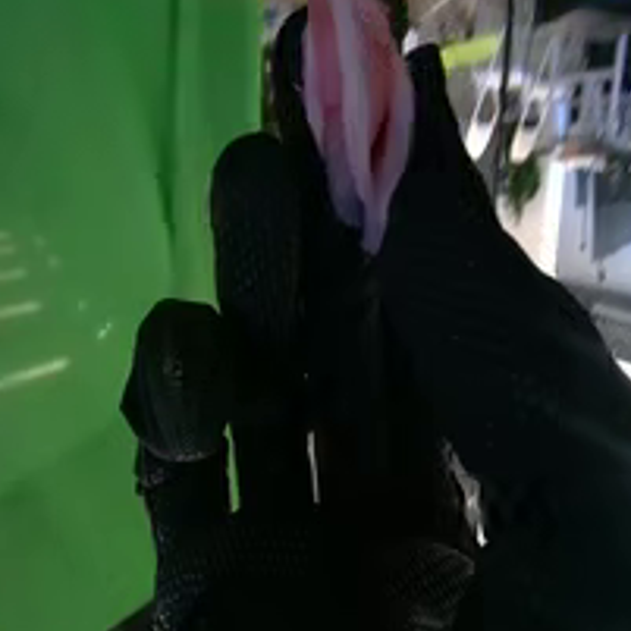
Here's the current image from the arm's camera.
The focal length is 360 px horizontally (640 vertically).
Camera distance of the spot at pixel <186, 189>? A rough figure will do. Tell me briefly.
Maybe 1.15 m.
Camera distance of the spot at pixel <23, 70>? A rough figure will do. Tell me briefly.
Maybe 0.80 m.
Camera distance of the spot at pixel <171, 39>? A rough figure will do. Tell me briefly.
Maybe 1.06 m.
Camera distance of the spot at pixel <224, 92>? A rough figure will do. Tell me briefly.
Maybe 1.22 m.
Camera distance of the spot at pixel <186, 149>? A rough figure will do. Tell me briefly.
Maybe 1.13 m.
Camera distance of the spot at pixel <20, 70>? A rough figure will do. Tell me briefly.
Maybe 0.80 m.
